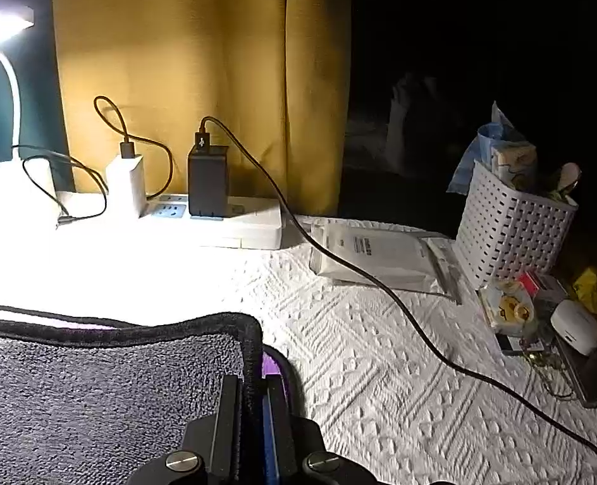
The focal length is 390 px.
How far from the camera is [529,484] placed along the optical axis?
19.0 centimetres

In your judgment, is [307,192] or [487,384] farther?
[307,192]

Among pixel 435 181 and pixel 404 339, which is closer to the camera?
pixel 404 339

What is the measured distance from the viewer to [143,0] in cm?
31.1

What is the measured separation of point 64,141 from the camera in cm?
41.0

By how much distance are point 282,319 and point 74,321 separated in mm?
169

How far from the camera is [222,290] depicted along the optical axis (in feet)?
1.086

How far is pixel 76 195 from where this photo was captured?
435 mm

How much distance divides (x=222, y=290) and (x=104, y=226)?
155mm

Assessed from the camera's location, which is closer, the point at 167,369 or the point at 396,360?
the point at 167,369

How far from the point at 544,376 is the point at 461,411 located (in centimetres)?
10.5

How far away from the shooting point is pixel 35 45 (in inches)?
13.43

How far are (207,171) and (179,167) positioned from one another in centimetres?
7.3

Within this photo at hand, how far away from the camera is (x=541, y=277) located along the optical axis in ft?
1.162

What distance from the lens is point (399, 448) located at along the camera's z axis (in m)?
0.216

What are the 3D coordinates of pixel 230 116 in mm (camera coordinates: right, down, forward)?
(-69, -134, 393)

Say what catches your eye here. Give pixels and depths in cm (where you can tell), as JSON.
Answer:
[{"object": "towel", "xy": [33, 394], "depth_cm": 12.0}, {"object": "white basket", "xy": [511, 227], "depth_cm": 34.1}, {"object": "black cable", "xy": [444, 359]}]

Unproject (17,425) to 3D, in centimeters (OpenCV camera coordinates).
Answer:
(-10.7, 6.9, 10.8)
